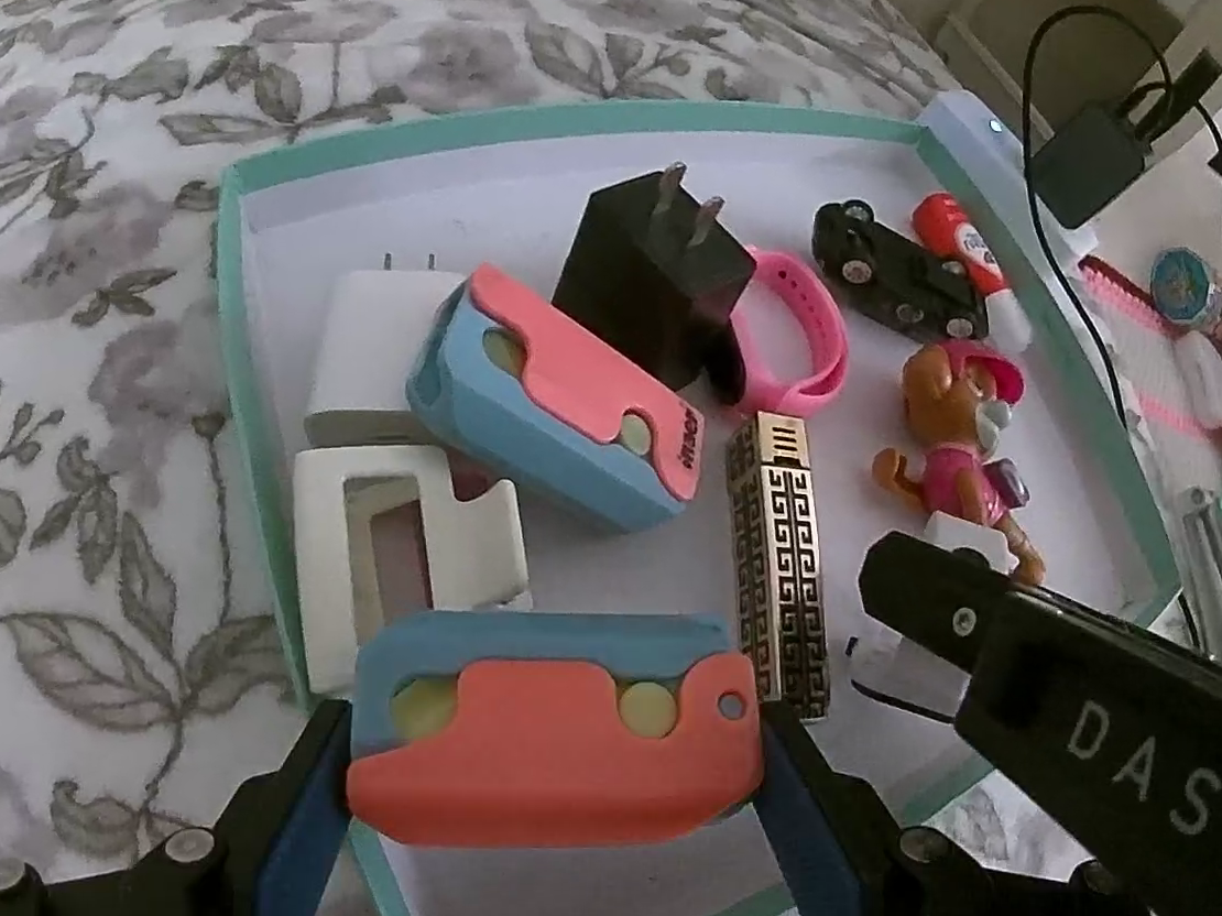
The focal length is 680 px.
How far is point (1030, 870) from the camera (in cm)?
16.3
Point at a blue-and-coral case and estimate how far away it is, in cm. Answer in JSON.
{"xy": [553, 727], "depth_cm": 10.2}
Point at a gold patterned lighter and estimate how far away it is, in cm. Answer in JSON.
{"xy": [778, 552], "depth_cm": 15.5}
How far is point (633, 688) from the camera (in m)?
0.108
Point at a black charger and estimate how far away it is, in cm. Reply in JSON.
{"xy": [656, 276], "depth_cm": 14.2}
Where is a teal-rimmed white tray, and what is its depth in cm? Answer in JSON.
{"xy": [246, 297], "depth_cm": 15.7}
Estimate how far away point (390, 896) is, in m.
0.117
